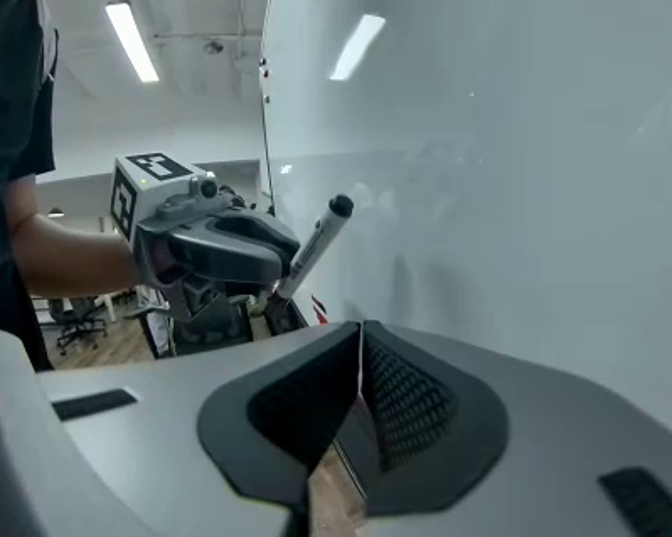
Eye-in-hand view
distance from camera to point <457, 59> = 7.3 cm.
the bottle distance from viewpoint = Not in the image.
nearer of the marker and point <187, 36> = The marker.
